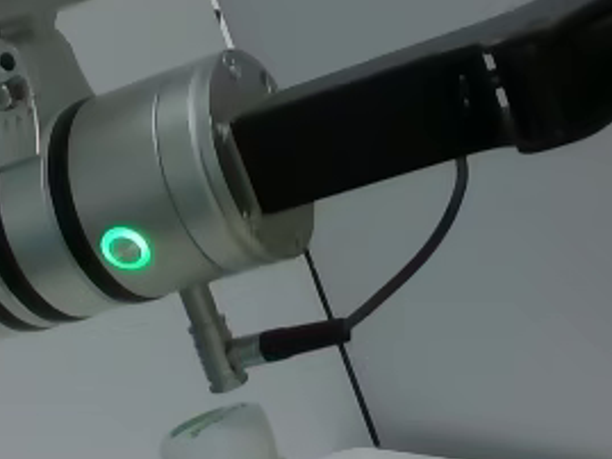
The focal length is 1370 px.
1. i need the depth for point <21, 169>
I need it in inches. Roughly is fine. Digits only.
15
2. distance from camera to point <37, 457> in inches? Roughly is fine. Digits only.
35
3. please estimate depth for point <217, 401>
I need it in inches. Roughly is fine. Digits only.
37
